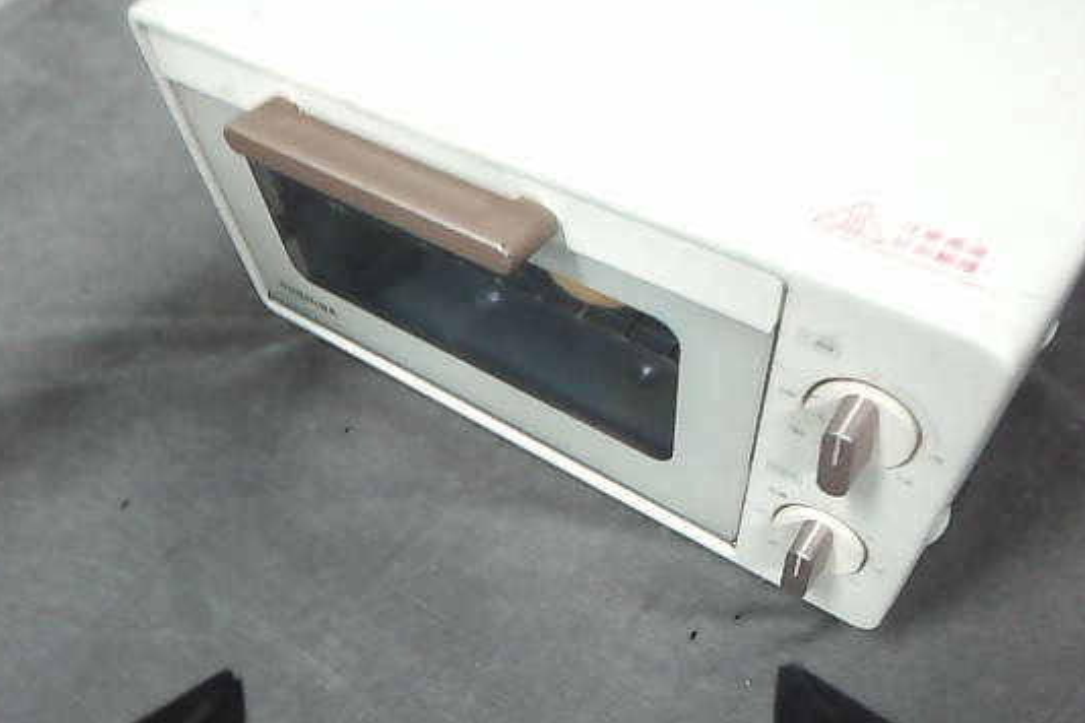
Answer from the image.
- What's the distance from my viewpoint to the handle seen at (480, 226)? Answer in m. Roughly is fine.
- 0.30 metres.
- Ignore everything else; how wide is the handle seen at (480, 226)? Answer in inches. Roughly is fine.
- 1 inch.
